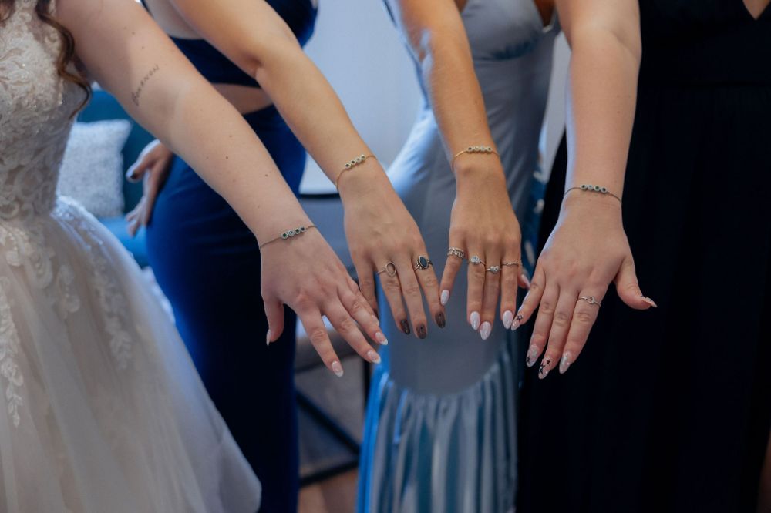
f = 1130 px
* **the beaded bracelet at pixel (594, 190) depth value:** 4 feet.
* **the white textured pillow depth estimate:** 10 feet.
